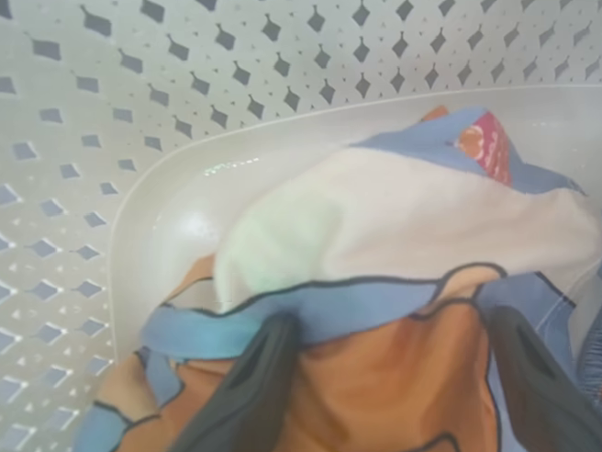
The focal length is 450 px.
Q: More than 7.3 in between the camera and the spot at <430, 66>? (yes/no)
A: no
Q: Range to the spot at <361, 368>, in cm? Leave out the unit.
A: 9.1
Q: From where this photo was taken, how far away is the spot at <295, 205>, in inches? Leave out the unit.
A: 4.0
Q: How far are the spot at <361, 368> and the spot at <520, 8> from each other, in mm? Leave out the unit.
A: 118
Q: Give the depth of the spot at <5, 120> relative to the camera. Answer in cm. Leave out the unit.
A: 11.1
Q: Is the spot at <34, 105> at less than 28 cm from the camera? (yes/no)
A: yes
